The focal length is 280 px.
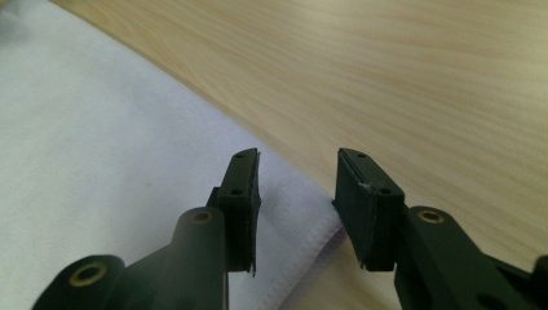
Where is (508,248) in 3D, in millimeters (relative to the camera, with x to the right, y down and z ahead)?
(93, 37, 111)

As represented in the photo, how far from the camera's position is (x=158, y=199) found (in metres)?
0.140

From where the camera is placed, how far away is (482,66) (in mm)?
154

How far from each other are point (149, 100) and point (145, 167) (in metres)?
0.051

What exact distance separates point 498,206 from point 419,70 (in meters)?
0.083

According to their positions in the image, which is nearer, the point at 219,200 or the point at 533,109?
the point at 219,200

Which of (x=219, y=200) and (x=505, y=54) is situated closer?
(x=219, y=200)

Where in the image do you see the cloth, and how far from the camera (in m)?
[97,149], 0.175 m

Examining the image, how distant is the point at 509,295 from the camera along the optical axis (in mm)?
46

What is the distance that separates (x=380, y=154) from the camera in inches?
5.53

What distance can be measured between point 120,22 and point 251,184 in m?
0.248

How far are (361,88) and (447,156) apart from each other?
5.9 centimetres

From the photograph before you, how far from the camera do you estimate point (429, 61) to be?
162 millimetres

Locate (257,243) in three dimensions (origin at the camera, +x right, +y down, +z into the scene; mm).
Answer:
(-6, 34, 107)

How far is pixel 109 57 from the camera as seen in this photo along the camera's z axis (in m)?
0.217

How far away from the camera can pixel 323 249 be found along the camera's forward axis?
101mm

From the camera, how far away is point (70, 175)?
0.169 m

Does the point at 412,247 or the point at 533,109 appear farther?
the point at 533,109
